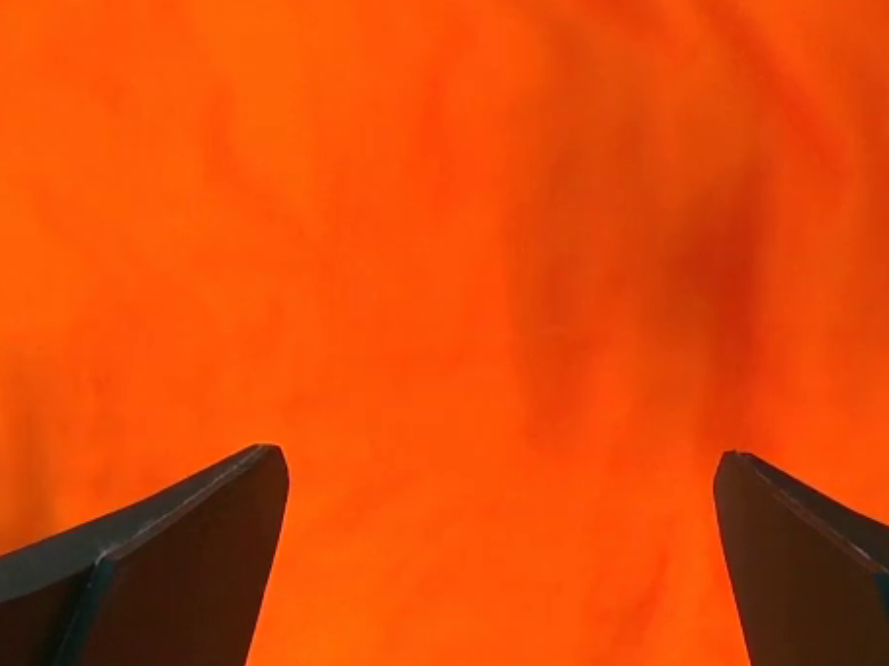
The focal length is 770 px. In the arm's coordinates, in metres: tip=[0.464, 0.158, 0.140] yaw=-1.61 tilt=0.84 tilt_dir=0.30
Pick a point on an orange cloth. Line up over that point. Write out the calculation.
Orange cloth: at (512, 215)
Spot straight below the gripper: (622, 398)
Offset right in the picture ≈ -0.038 m
Offset up in the picture ≈ 0.062 m
Picture right, in the arm's axes = (cos(yaw), sin(yaw)) = (cos(-1.61), sin(-1.61)) = (-0.039, -0.999)
Picture up, in the arm's axes = (-sin(yaw), cos(yaw)) = (0.999, -0.039)
Move = offset right × picture right + offset up × picture up = -0.038 × (-0.039, -0.999) + 0.062 × (0.999, -0.039) = (0.063, 0.036) m
Target = tip + move = (0.464, 0.158) + (0.063, 0.036) = (0.527, 0.194) m
Length of the move = √(0.063² + 0.036²) = 0.073 m
Lined up to begin with (within 0.02 m)? 0.073 ≥ 0.02, so no
